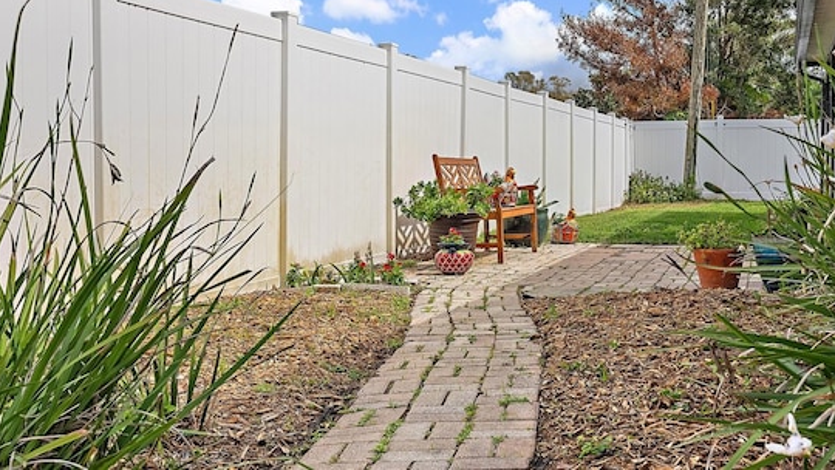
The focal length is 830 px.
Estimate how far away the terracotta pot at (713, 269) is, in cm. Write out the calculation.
Opposite edges: (694, 262), (741, 262)
Real size ≈ 29.2 cm
Apparent size = 741 - 694 = 47 px
Depth = focal length · real size / apparent size = 830 · 29.2 / 47 = 515.7 cm
